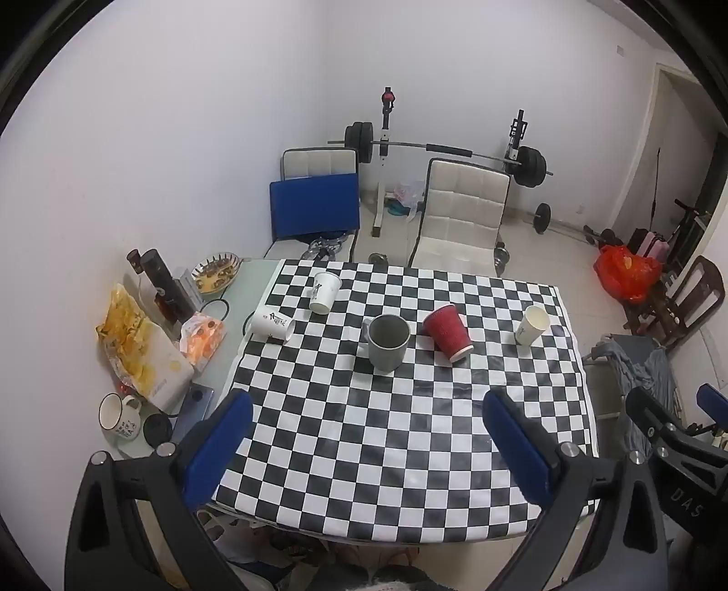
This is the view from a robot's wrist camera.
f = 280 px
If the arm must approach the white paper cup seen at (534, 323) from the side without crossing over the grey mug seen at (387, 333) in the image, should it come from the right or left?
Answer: right
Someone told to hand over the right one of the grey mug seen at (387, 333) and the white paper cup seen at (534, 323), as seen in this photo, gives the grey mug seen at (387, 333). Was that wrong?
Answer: yes
